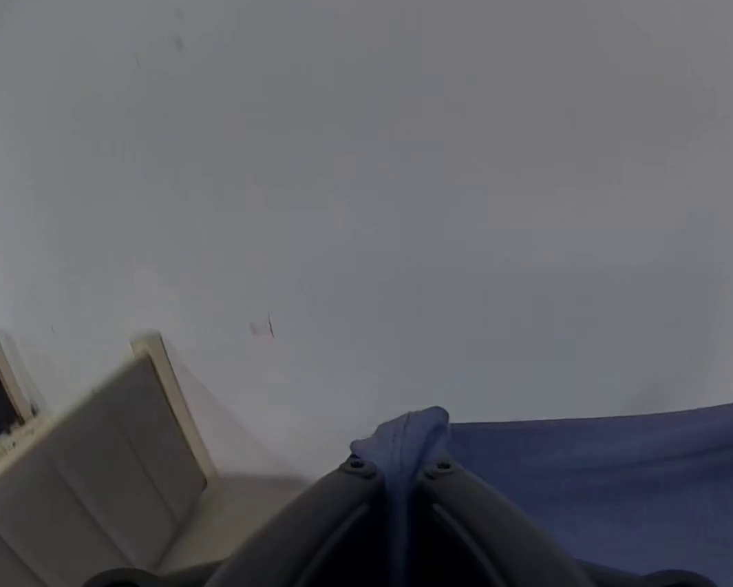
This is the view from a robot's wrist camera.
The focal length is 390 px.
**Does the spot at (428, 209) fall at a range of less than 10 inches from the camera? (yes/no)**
No.

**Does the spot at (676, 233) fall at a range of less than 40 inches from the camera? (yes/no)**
Yes.

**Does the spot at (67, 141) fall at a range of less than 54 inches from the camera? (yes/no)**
Yes.

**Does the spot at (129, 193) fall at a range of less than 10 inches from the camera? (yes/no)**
No.

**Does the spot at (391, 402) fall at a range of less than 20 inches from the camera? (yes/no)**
No.

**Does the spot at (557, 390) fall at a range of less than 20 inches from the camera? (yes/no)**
No.

